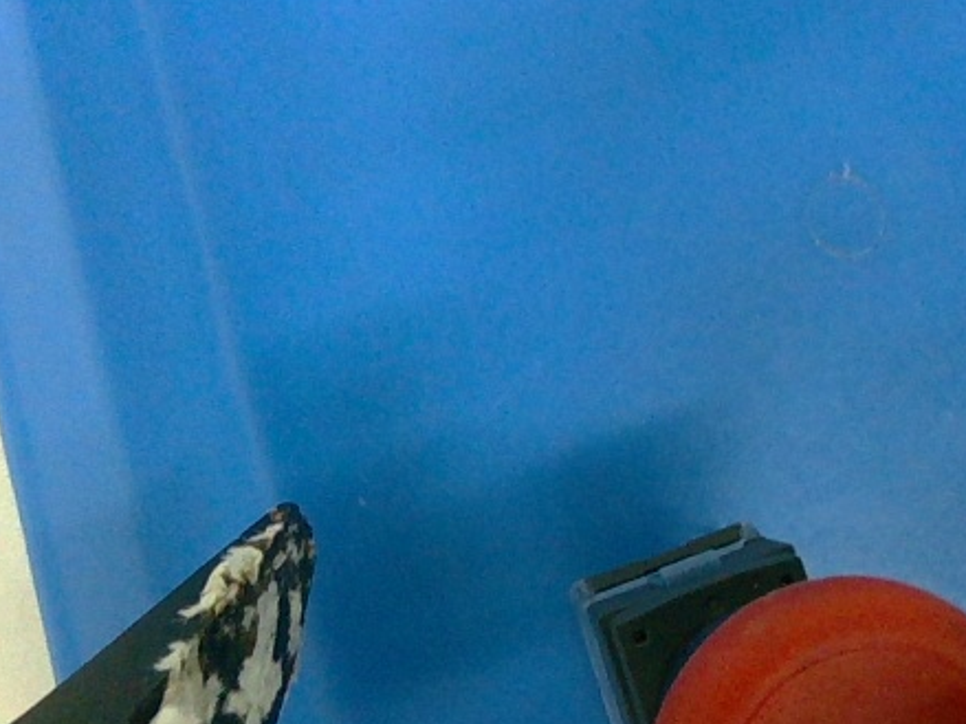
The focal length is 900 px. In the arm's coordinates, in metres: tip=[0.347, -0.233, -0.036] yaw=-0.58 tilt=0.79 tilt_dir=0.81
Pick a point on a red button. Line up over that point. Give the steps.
Red button: pixel (854, 709)
Going straight down, the gripper lands at: (619, 542)
Gap right in the picture ≈ 0.007 m
Gap up in the picture ≈ -0.014 m
Picture right, in the arm's axes = (cos(yaw), sin(yaw)) = (cos(-0.58), sin(-0.58)) = (0.836, -0.548)
Picture up, in the arm's axes = (-sin(yaw), cos(yaw)) = (0.548, 0.836)
Move = gap right · picture right + gap up · picture up = 0.007 · (0.836, -0.548) + (-0.014) · (0.548, 0.836) = (-0.002, -0.016) m
Target = tip + move = (0.347, -0.233) + (-0.002, -0.016) = (0.345, -0.249) m
Length of the move = √((-0.002)² + (-0.016)²) = 0.016 m
Already lined up (within 0.02 m)? 0.016 < 0.02, so yes
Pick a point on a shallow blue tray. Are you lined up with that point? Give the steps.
Shallow blue tray: pixel (438, 223)
Going straight down, the gripper lands at: (619, 542)
Gap right in the picture ≈ -0.029 m
Gap up in the picture ≈ 0.054 m
Picture right, in the arm's axes = (cos(yaw), sin(yaw)) = (cos(-0.58), sin(-0.58)) = (0.836, -0.548)
Picture up, in the arm's axes = (-sin(yaw), cos(yaw)) = (0.548, 0.836)
Move = gap right · picture right + gap up · picture up = -0.029 · (0.836, -0.548) + 0.054 · (0.548, 0.836) = (0.005, 0.061) m
Target = tip + move = (0.347, -0.233) + (0.005, 0.061) = (0.352, -0.172) m
Length of the move = √(0.005² + 0.061²) = 0.061 m
Lined up (within 0.02 m)? 0.061 ≥ 0.02, so no
